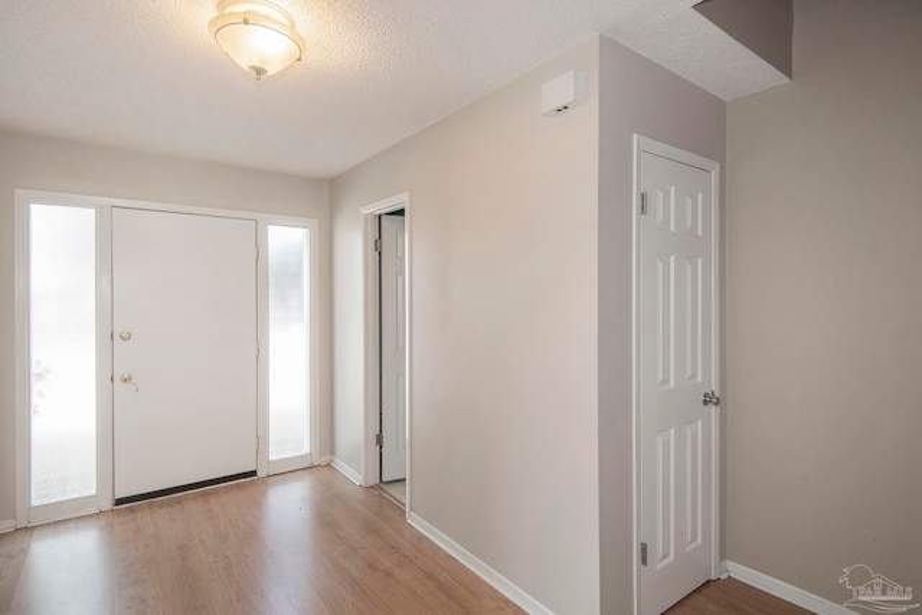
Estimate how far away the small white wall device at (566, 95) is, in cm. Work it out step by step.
Edges: (541, 103), (586, 82)
Real span ≈ 20.4 cm
Span in pixels = √((586 - 541)² + (103 - 82)²) = 50 px
Focal length ≈ 470 px
Depth = focal length × real span / span in pixels = 470 × 20.4 / 50 = 191.8 cm
